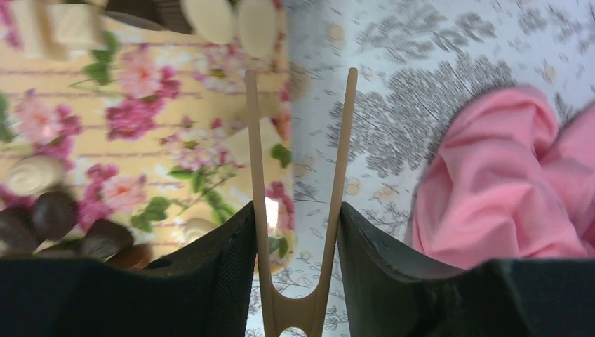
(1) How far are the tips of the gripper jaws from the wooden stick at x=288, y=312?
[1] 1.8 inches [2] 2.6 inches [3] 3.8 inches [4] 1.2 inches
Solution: 1
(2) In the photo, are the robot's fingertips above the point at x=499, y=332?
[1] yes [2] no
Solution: 1
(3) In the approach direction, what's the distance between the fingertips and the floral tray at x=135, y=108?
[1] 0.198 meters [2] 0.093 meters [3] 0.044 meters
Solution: 2
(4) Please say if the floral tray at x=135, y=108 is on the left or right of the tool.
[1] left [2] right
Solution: 1
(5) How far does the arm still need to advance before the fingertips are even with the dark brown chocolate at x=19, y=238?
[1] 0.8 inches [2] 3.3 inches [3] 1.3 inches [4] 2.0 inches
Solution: 1
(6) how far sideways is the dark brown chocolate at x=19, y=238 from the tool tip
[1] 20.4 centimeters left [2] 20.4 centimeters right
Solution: 1
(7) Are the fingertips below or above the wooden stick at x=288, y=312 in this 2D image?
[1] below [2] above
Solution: 2
